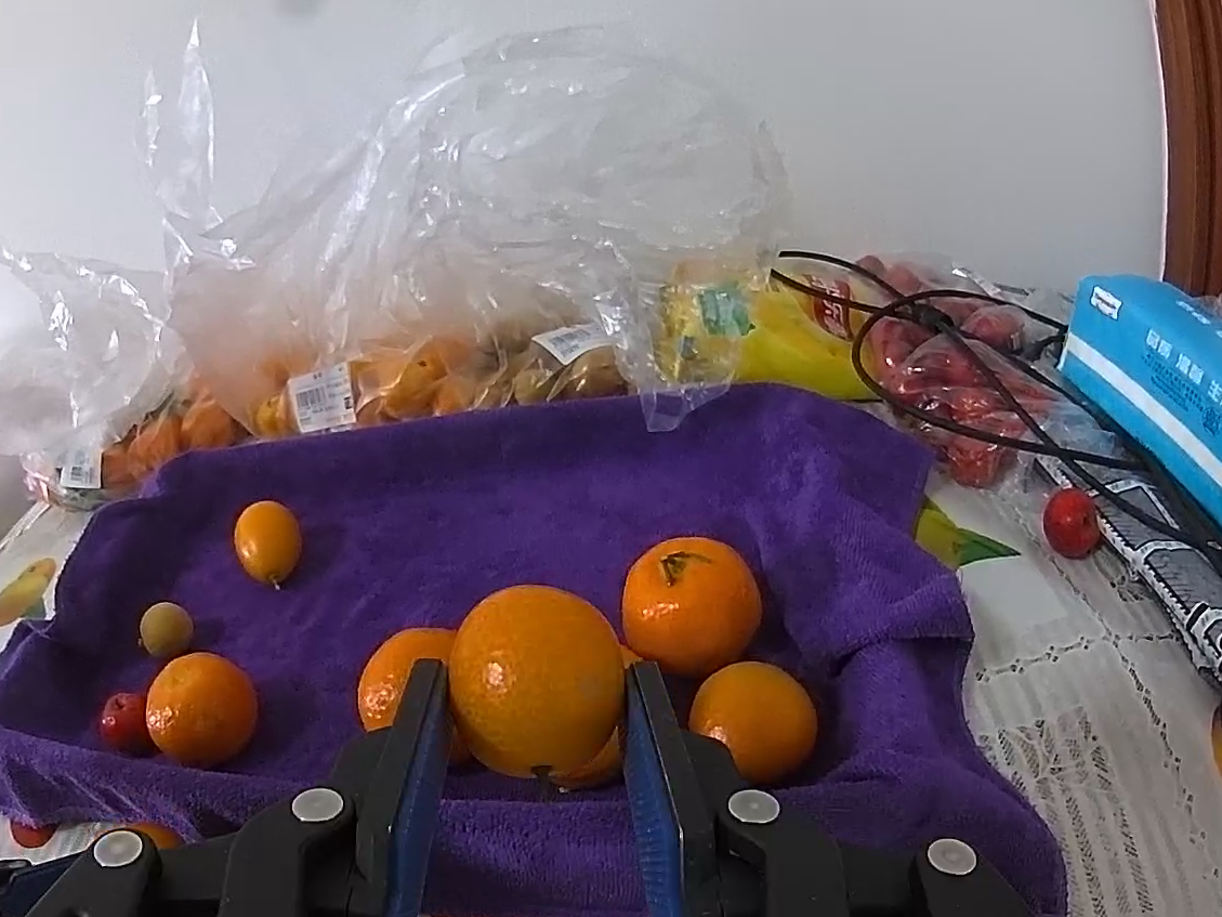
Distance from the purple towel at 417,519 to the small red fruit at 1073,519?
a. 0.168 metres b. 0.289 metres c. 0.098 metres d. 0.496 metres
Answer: b
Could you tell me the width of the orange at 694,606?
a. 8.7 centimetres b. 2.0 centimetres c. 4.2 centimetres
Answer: c
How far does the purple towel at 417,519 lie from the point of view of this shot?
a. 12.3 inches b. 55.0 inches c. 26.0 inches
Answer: a
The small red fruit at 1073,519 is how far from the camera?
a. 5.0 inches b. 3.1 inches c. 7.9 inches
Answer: c
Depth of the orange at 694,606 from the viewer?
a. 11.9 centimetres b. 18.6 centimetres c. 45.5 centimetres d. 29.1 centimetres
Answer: b
